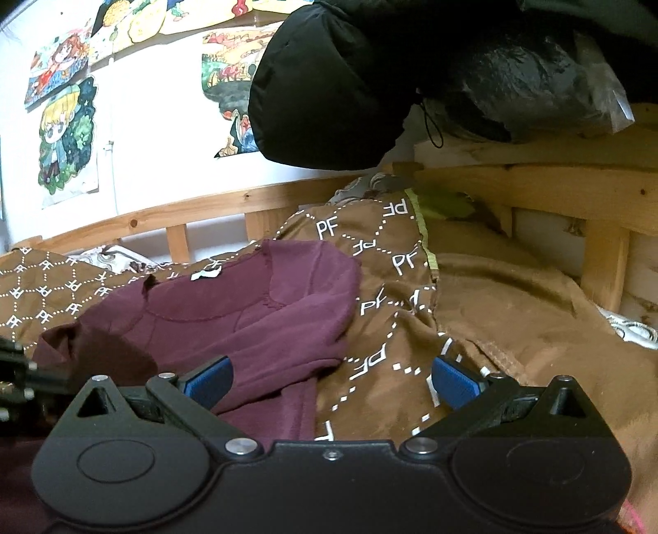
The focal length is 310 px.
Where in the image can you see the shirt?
[255, 311]

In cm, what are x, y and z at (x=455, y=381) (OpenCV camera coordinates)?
(4.7, 3.7, 10.7)

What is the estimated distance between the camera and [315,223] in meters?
0.436

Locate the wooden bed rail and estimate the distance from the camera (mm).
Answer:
(534, 189), 285 mm

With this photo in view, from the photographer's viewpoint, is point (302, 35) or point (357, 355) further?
point (302, 35)

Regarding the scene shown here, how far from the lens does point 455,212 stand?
0.383 meters

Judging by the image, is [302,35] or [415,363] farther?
[302,35]

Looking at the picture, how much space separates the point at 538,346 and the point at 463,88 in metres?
0.274

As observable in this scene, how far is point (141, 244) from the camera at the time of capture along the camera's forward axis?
62.8cm

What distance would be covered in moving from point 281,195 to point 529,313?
54.1 centimetres

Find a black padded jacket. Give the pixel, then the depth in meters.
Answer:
[350,82], 0.322 meters

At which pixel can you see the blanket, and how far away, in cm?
[513, 321], 20.5 cm

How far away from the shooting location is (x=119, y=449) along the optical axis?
45 millimetres

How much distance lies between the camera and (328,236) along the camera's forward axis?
42.8cm

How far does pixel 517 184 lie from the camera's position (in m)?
0.312

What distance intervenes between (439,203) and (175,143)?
0.618 m

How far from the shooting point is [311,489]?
0.044 m

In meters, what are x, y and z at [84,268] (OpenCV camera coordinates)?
(-0.536, -0.033, 0.504)

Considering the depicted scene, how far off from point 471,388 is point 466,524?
0.215 feet

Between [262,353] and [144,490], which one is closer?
[144,490]

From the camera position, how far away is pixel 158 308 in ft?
1.305
